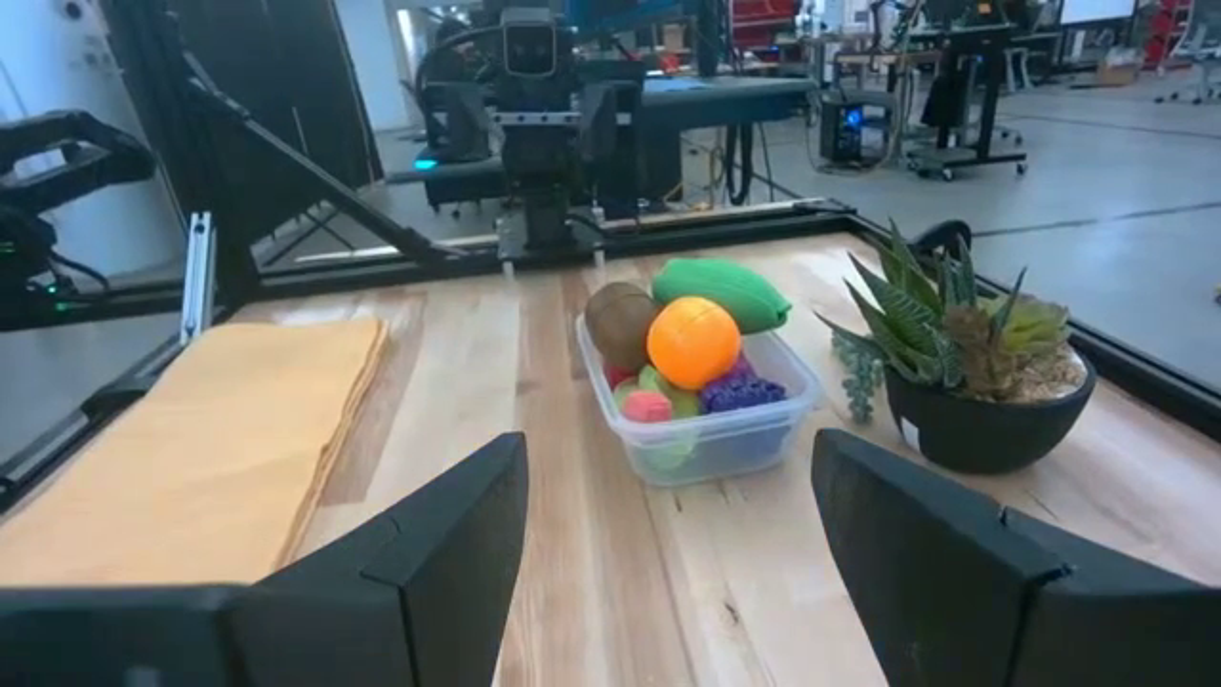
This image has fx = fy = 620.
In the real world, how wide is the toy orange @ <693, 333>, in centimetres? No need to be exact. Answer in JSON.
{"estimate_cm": 5}
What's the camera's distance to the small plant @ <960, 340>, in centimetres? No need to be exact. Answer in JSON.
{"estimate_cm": 30}
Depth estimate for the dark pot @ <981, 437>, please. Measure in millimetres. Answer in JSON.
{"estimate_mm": 319}
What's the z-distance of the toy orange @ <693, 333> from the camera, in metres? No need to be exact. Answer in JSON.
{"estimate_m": 0.35}
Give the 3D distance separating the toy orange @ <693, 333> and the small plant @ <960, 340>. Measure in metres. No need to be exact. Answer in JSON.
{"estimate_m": 0.13}
